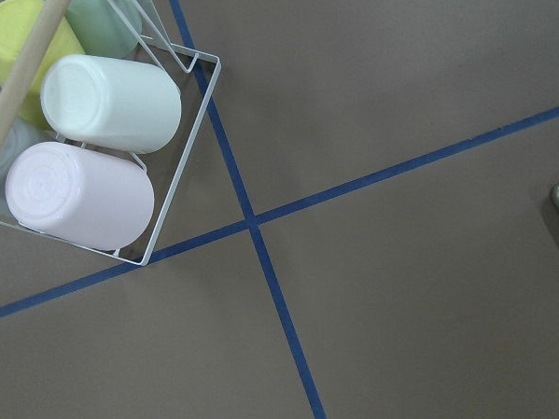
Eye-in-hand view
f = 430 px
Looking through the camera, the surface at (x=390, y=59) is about 456 mm away.
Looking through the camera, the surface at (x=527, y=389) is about 388 mm away.
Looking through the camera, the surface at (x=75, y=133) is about 292 mm away.
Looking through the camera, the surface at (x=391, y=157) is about 434 mm away.
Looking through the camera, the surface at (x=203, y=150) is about 441 mm away.
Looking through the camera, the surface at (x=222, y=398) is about 393 mm away.
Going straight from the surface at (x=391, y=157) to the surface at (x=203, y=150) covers 189 mm.
